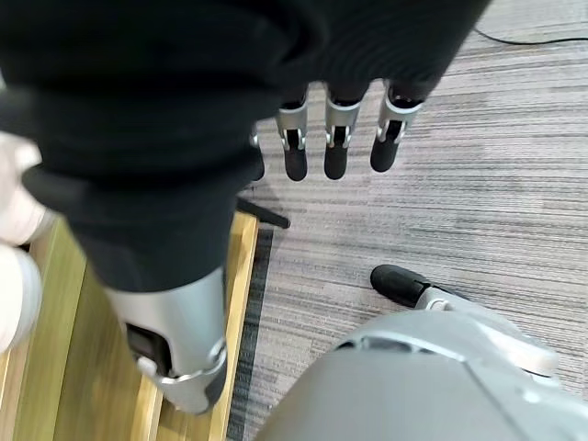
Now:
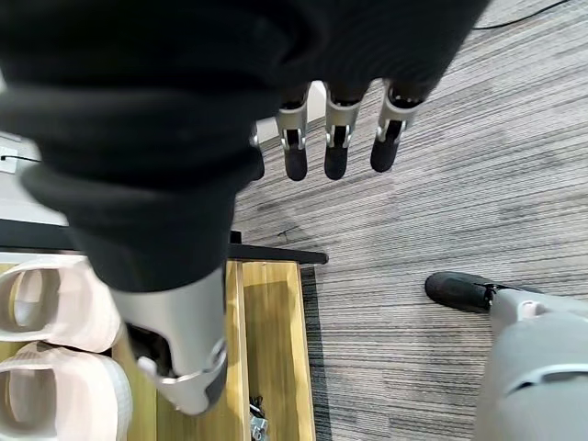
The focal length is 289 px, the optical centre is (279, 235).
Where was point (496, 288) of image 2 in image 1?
[431, 287]
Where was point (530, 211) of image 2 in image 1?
[482, 227]
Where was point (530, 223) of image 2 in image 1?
[479, 237]
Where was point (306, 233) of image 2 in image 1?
[274, 194]
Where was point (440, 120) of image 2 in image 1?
[432, 118]
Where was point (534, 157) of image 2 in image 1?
[501, 178]
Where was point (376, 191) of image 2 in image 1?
[353, 171]
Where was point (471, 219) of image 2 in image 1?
[430, 220]
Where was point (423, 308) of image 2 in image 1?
[364, 291]
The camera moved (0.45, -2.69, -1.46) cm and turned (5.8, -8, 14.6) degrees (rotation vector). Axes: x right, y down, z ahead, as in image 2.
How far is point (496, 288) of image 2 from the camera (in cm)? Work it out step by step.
Same point in image 1: (431, 287)
Lens distortion: small
Corrected for the turn = (431, 287) rotated by (-5.8, 8, -14.6) degrees = (503, 273)
Disparity in y = 273 - 288 = -15 px
Pixels from centre = 273 - 235 = 38 px
Depth = (focal length * move down - pixels from centre * move ahead) / disparity = (289 * (-2.69) - 38 * (-1.46)) / (-15) = (-777.41 - (-55.48)) / (-15) = -721.93 / (-15) = 48.1 cm
